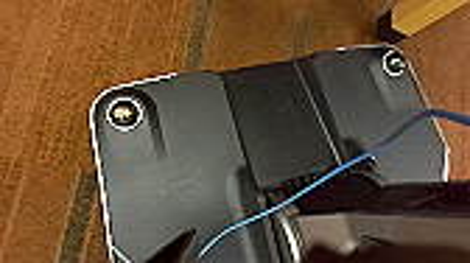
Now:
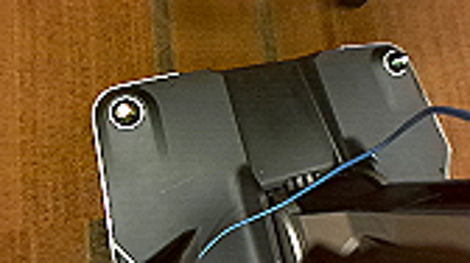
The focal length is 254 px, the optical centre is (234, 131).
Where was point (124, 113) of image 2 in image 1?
moved
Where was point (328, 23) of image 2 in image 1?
hidden
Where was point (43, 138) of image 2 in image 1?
[63, 81]
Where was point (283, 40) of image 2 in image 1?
hidden
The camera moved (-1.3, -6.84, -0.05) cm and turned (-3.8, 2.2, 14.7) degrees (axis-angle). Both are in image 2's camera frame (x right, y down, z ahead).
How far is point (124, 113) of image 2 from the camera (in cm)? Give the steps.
In image 1: it moved, so can't triangulate
Depth ≈ 40.4 cm
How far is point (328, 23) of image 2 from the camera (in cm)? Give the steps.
In image 1: hidden, so can't triangulate
Depth ≈ 84.6 cm
